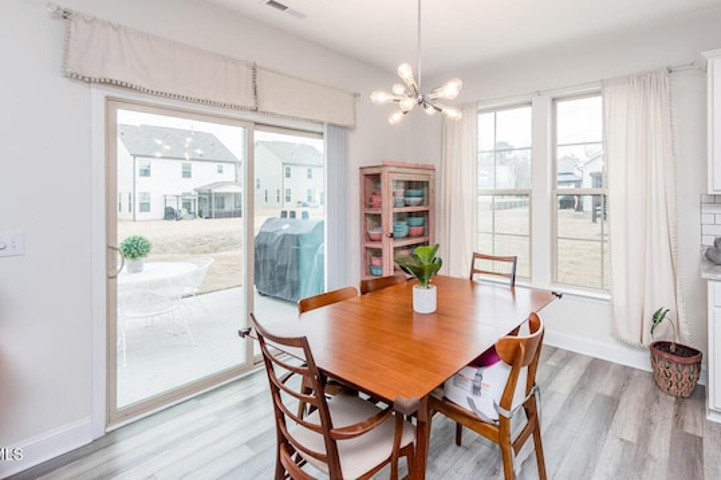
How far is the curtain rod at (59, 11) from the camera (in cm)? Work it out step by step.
Endpoints: (45, 5), (72, 15)
Actual size ≈ 15.9 cm
Size in the image = √((72 − 45)² + (15 − 5)²) = 29 px
Focal length ≈ 370 px
Distance from the camera = focal length × actual size / size in the image = 370 × 15.9 / 29 = 202.9 cm
